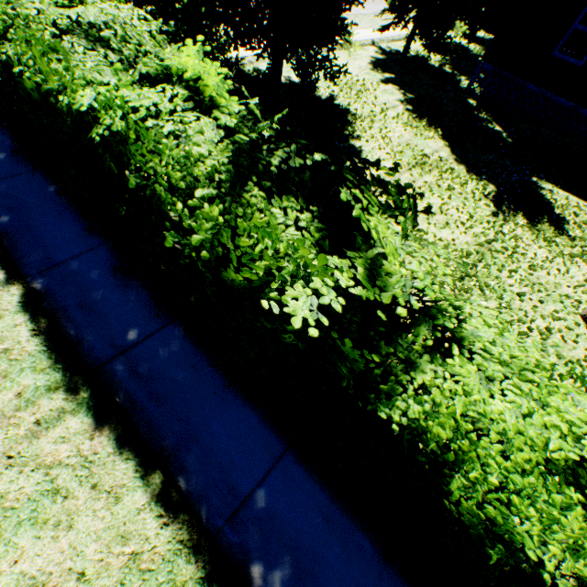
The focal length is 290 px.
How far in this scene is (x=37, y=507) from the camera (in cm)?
271

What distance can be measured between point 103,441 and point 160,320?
1.51m

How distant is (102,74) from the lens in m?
3.00

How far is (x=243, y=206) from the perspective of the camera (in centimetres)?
216

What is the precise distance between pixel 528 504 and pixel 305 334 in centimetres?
176

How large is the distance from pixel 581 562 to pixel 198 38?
491cm

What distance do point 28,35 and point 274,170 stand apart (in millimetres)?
3280

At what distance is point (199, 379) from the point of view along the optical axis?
3.64m

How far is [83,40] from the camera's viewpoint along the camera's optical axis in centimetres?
336

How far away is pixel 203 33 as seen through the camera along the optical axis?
7000mm

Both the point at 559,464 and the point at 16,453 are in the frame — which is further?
the point at 16,453

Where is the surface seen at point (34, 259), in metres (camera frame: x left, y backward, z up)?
(3.68, -4.17, 0.49)

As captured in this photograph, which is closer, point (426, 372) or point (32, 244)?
point (426, 372)

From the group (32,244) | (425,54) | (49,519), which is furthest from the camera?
(425,54)

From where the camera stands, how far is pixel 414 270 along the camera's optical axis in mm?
2016

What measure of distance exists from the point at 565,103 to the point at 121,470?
16.2m

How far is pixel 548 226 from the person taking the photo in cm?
743

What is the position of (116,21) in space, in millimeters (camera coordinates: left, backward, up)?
(2128, -3537, 3277)

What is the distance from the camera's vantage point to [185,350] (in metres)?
3.81

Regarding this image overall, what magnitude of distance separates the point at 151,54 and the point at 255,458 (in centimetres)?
489

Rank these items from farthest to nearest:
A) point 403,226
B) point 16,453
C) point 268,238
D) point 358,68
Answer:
point 358,68 → point 16,453 → point 403,226 → point 268,238

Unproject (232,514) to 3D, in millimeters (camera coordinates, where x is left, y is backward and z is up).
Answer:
(614, -2953, -2219)

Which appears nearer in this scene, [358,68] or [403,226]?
[403,226]
